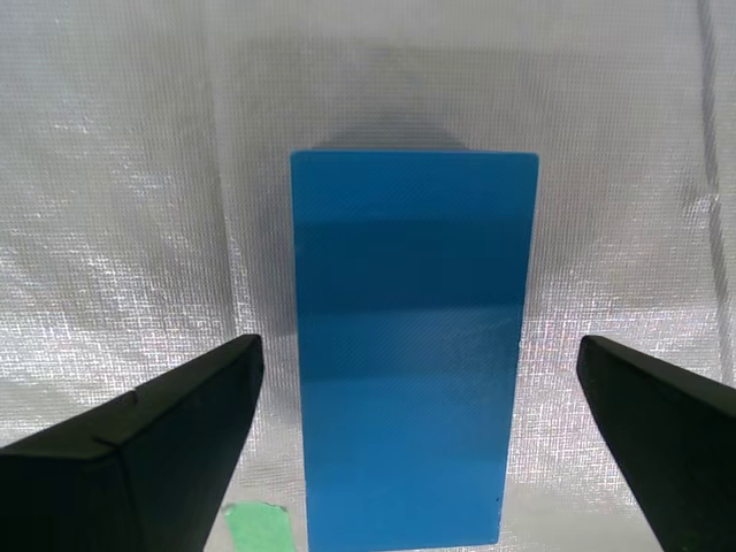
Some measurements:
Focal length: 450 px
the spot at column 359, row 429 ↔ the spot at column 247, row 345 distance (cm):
3.1
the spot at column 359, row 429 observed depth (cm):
9.9
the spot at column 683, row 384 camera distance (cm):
7.6
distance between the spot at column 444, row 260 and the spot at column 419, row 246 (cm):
0.6
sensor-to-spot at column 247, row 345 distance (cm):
9.8
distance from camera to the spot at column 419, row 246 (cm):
8.9
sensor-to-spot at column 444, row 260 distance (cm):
9.0
